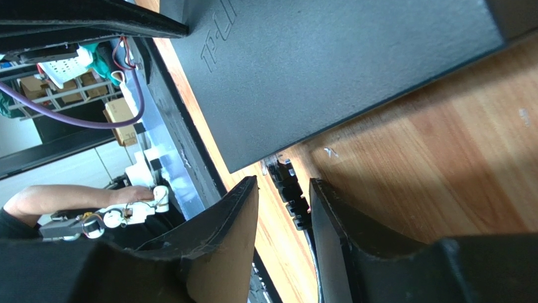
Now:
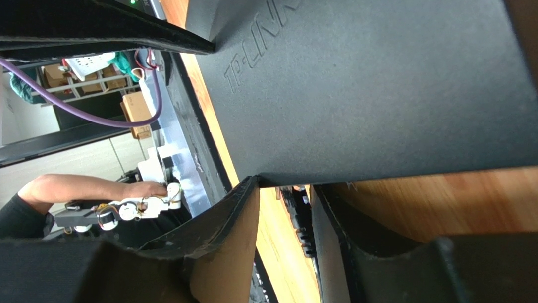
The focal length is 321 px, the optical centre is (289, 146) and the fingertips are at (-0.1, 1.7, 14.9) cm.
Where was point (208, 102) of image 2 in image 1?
[190, 94]
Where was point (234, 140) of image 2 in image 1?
[216, 123]
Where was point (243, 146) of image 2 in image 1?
[226, 126]
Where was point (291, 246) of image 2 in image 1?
[287, 238]
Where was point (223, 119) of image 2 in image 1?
[204, 104]
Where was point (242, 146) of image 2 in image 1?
[225, 127]
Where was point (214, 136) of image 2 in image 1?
[199, 128]
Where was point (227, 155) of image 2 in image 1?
[213, 145]
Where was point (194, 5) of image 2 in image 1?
out of view
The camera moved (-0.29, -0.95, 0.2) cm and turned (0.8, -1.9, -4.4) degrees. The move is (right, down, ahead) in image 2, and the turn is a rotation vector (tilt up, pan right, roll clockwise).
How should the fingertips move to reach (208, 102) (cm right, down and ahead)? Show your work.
Same point in image 1: (190, 94)
Lens distortion: small
Without the rotation = (190, 94) rotated by (-0.8, 1.9, 4.4) degrees = (206, 92)
Parallax in y = 92 - 102 = -10 px
Pixels from centre = 92 - 146 = -54 px
Depth = (focal length · move down - pixels from centre · move ahead) / parallax = (321 · (-0.95) - (-54) · 0.2) / (-10) = (-304.95 - (-10.8)) / (-10) = -294.15 / (-10) = 29.4 cm
Right of the camera = (x - centre x) · depth / focal length = (208 - 289) · 29.4 / 321 = -7.4 cm
Down from the camera = (y - centre y) · depth / focal length = (102 - 146) · 29.4 / 321 = -4.0 cm
From the fingertips = (right, down, depth) - fingertips = (-7.4, -4.0, 29.4) - (-0.1, 1.7, 14.9) = (-7.3, -5.7, 14.5) cm
Between the fingers? no
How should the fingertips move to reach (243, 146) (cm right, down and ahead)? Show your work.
Same point in image 1: (226, 126)
Lens distortion: small
Without the rotation = (226, 126) rotated by (-0.8, 1.9, 4.4) degrees = (239, 126)
Parallax in y = 126 - 146 = -20 px
Pixels from centre = 126 - 146 = -20 px
Depth = (focal length · move down - pixels from centre · move ahead) / parallax = (321 · (-0.95) - (-20) · 0.2) / (-20) = (-304.95 - (-4)) / (-20) = -300.95 / (-20) = 15.0 cm
Right of the camera = (x - centre x) · depth / focal length = (243 - 289) · 15.0 / 321 = -2.1 cm
Down from the camera = (y - centre y) · depth / focal length = (146 - 146) · 15.0 / 321 = 0.0 cm
From the fingertips = (right, down, depth) - fingertips = (-2.1, 0.0, 15.0) - (-0.1, 1.7, 14.9) = (-2.0, -1.7, 0.1) cm
Between the fingers? maybe
